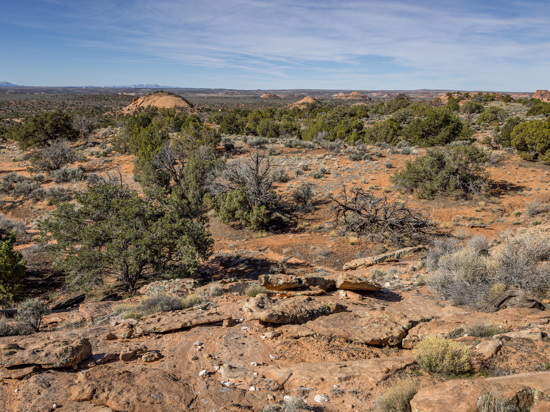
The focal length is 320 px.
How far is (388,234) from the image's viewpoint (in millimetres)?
12857

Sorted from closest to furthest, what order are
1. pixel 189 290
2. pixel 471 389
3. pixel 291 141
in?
pixel 471 389 → pixel 189 290 → pixel 291 141

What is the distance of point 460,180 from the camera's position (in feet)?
55.6

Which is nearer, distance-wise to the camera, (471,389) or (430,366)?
(471,389)

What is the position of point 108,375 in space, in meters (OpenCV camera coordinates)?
(-2.25, 2.28, 4.08)

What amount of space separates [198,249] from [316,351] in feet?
20.9

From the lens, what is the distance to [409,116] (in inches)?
1521

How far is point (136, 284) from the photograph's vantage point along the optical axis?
10129 mm

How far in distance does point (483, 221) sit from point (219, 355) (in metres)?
13.7

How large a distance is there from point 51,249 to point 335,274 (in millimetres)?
8720

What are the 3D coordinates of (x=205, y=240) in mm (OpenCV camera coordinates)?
(-2428, 1218, 10785)

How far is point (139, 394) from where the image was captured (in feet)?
12.3

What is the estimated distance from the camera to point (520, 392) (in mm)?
3144

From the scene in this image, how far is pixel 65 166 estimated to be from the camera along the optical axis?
962 inches

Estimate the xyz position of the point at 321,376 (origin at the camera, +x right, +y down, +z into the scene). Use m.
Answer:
(0.63, 2.35, 4.30)

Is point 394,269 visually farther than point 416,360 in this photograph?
Yes

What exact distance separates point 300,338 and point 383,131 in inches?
1030

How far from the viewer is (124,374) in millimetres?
4128

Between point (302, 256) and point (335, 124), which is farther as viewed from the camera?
point (335, 124)

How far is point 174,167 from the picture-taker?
65.4ft

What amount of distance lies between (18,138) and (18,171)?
6.45 meters

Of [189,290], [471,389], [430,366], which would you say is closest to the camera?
[471,389]

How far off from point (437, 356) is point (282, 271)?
6.05 metres
